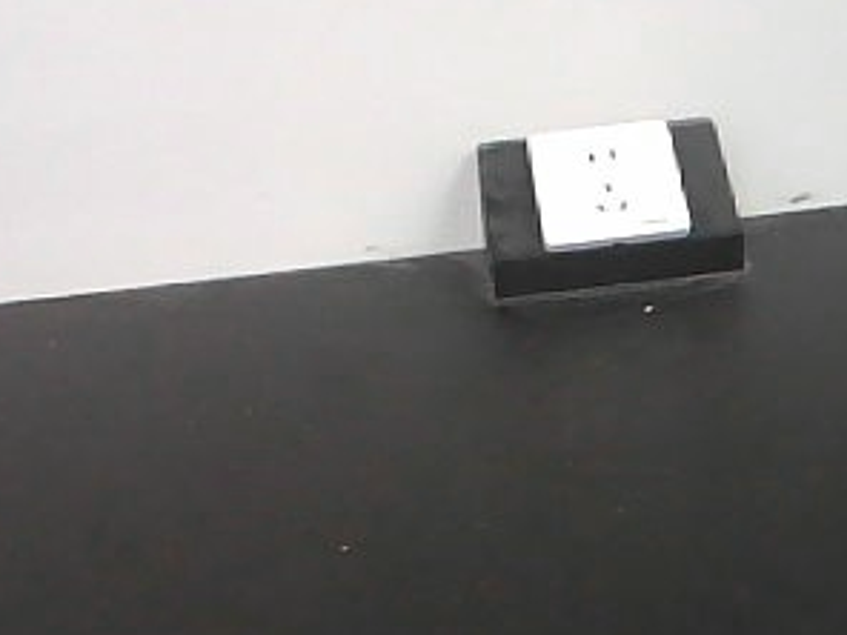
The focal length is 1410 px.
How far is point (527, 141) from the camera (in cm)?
84.8
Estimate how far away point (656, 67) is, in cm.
85.0
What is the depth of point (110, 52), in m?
0.83
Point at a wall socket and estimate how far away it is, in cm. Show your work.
Pixel: (608, 181)
Opposite edges: (535, 193), (680, 176)
Span in pixels = sqrt((680 - 535)^2 + (193 - 176)^2) = 146 px
True span: about 8.5 cm
Depth = focal length * true span / span in pixels = 1410 * 8.5 / 146 = 82.1 cm
